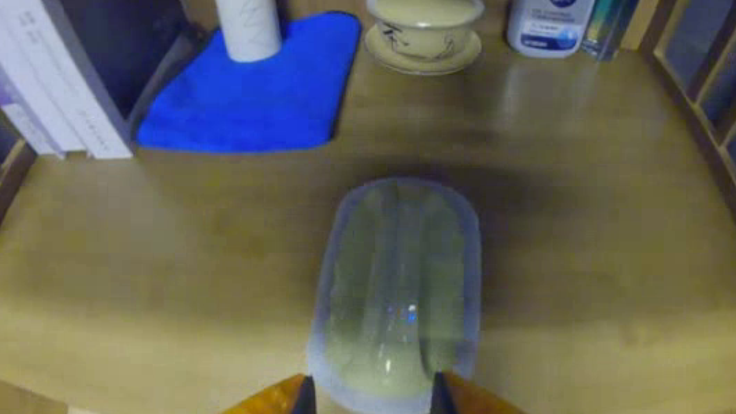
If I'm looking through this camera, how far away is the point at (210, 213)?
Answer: I'd estimate 25.1 cm.
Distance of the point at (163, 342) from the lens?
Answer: Around 20.4 cm.
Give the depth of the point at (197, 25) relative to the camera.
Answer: About 35.0 cm.
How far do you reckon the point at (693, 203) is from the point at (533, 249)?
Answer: approx 13.1 cm
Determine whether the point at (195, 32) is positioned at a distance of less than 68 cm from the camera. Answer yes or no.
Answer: yes
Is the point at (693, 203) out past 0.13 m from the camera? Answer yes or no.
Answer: yes
